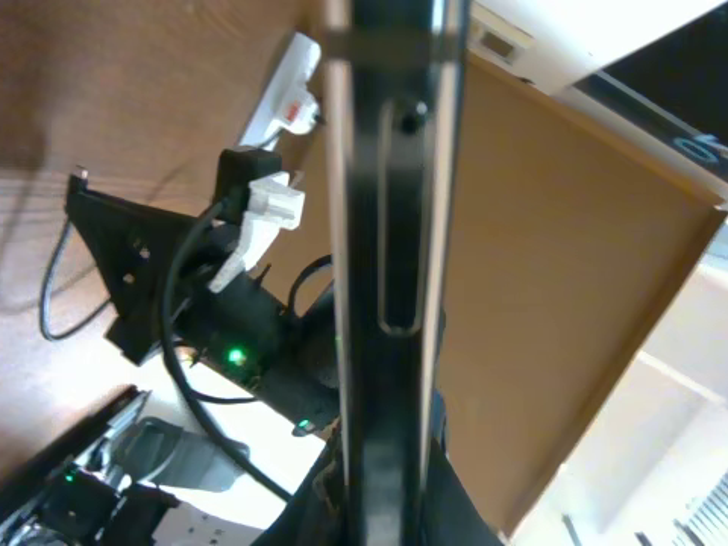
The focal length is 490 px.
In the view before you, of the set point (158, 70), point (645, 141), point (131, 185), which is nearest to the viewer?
point (158, 70)

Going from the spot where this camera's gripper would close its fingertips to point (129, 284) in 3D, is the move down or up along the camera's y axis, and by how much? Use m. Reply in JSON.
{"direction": "up", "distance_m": 0.027}

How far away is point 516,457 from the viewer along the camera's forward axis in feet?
3.297

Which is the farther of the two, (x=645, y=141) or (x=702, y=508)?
(x=702, y=508)

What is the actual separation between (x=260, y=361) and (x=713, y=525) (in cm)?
246.5

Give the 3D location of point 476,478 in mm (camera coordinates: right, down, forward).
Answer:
(238, 432, 1019)

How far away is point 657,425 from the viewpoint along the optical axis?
2.461 m

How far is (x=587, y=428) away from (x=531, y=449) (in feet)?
0.402

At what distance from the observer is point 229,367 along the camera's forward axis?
295 mm

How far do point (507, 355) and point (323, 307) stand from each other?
2.608ft

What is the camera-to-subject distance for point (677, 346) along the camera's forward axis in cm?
204.8

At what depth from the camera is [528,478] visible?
1.005 meters

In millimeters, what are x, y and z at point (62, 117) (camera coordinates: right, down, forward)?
(-180, -93, 303)

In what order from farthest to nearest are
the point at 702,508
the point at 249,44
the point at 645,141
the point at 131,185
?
the point at 702,508 > the point at 645,141 > the point at 249,44 > the point at 131,185

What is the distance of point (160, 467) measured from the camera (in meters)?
2.437

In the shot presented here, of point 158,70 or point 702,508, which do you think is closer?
point 158,70

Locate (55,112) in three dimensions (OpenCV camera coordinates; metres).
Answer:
(-0.180, -0.093, 0.296)

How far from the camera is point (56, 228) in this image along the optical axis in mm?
355

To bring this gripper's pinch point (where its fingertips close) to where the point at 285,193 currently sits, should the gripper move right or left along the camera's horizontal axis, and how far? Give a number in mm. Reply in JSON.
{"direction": "left", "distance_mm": 49}

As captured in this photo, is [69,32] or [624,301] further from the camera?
[624,301]

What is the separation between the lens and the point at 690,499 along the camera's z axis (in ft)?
7.034

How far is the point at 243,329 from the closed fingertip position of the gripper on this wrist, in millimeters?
210

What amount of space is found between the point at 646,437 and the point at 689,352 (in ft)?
2.228

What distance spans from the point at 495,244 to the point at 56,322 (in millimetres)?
750

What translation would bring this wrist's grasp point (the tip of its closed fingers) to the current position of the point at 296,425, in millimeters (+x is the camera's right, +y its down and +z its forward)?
(-45, 58, 205)

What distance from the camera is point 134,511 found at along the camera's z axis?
21.98 inches

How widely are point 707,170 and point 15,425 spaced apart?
1.151m
